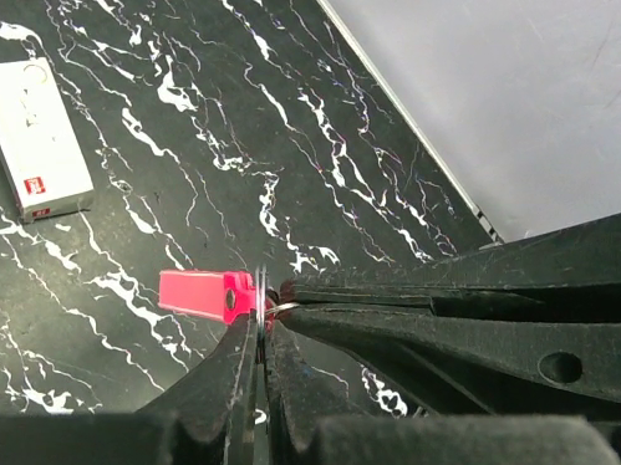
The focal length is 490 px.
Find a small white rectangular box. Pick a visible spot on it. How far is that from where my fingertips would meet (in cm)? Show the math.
Where the fingertips would meet: pixel (260, 318), depth ≈ 14.9 cm
Small white rectangular box: pixel (44, 163), depth ≈ 35.8 cm
Ahead = object depth - fingertip depth = 35.8 - 14.9 = 20.9 cm
Right of the fingertips ≈ -16.2 cm
Down from the fingertips ≈ -8.8 cm
Distance = √(ahead² + right² + down²) = √(20.9² + (-16.2)² + (-8.8)²) = 27.9 cm
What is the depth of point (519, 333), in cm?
13.1
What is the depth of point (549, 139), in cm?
54.8
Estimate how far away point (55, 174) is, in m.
0.361
